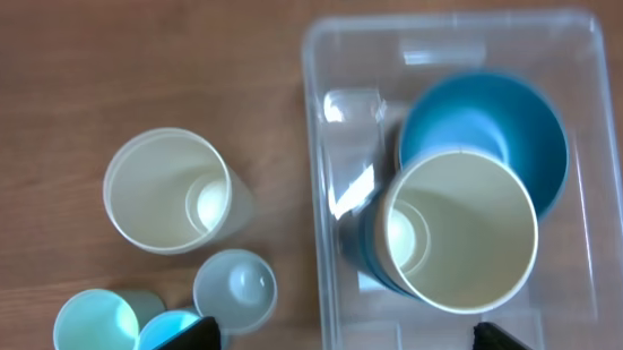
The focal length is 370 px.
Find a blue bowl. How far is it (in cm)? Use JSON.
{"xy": [482, 112], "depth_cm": 40.9}
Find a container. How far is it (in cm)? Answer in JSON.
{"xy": [397, 343], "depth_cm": 43.2}
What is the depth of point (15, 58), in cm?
43.4
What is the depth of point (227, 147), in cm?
44.1
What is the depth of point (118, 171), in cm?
26.8
